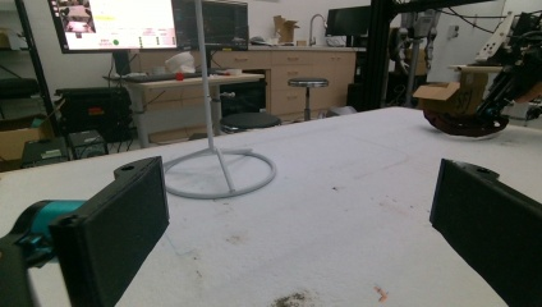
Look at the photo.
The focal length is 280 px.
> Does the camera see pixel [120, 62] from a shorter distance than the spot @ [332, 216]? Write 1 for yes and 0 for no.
0
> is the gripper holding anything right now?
no, the jaws are open with nothing between them.
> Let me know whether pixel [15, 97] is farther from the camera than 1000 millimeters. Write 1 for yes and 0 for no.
1
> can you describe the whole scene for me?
two black gripper jaws reach in over a white, slightly stained surface, with a grey ring-shaped stand on it and some dark machinery with a cardboard box at the right. behind it is a room with wooden drawers, stools, a desk and a few monitors, one of them lit up.
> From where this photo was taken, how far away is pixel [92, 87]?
around 2384 millimeters
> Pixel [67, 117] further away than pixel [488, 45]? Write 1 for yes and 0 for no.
1
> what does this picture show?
a robot gripper's view across a scuffed white surface with a grey metal stand on it, in what looks like a lab or workshop.
